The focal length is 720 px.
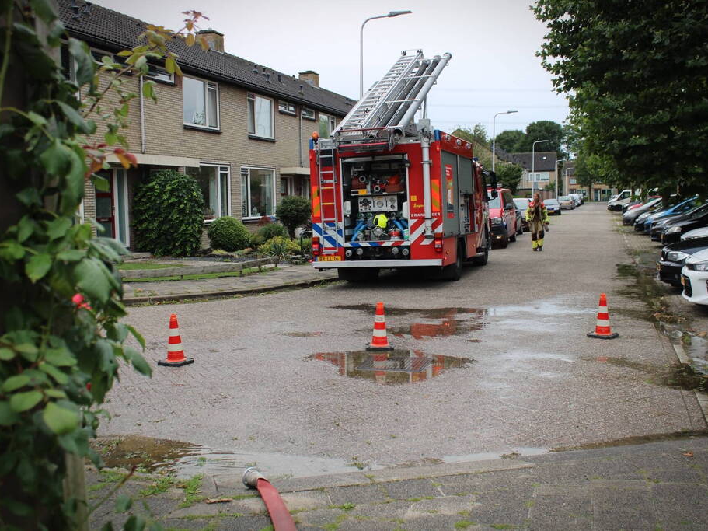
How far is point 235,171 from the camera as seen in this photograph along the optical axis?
24.8 metres

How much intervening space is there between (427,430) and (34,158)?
4321 mm

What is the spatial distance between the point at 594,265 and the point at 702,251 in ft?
27.1

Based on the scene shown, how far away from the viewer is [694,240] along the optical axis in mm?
13535

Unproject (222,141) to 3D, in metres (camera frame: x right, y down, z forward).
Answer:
(-4.40, -4.16, 23.99)

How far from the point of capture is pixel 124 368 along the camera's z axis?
8129mm

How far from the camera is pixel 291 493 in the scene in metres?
4.46

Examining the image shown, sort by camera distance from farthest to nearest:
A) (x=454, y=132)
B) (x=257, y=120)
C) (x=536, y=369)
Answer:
(x=454, y=132)
(x=257, y=120)
(x=536, y=369)

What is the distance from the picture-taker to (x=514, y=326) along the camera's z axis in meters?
10.4

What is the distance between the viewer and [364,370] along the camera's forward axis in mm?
7816

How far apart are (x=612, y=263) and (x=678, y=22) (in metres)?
7.41

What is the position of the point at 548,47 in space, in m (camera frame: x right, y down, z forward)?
(5.28, -5.94, 19.45)

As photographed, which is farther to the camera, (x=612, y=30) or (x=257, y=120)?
(x=257, y=120)

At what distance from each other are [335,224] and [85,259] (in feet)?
41.6

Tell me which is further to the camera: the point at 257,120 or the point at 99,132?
the point at 257,120

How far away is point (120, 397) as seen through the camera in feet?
22.3

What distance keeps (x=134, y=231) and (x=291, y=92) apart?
11504 mm

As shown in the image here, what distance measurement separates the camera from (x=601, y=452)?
198 inches

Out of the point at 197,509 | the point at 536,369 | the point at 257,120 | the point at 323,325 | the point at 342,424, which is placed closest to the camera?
the point at 197,509

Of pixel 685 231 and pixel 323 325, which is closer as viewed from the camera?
pixel 323 325

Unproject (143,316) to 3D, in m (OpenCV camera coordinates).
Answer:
(-3.39, 0.82, 11.52)

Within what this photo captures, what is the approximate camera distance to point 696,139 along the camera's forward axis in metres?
15.1

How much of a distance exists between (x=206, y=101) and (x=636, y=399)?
63.6 feet
